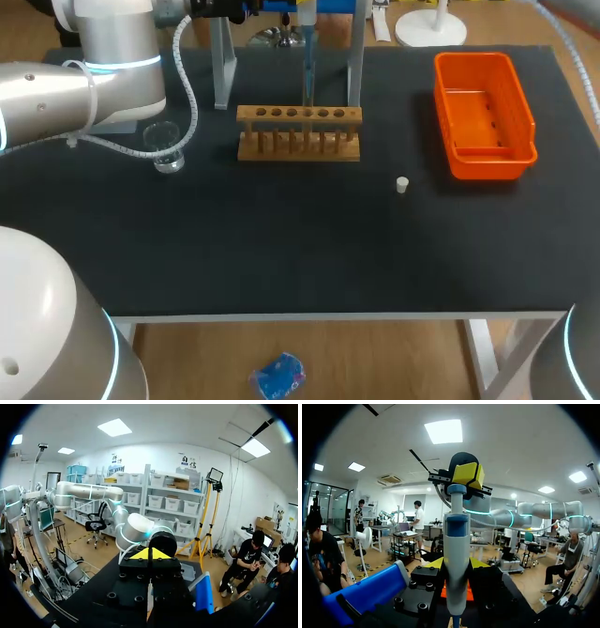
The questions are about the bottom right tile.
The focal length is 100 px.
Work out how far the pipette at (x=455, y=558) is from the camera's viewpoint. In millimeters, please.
It's about 87mm away.

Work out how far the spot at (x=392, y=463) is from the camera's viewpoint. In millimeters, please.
It's about 2053mm away.

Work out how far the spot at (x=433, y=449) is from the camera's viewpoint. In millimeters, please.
It's about 1703mm away.

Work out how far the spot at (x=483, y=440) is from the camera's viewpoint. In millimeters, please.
It's about 1328mm away.

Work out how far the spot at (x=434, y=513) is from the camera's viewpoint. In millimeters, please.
It's about 5385mm away.

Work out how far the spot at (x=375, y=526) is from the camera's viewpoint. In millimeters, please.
It's about 2329mm away.

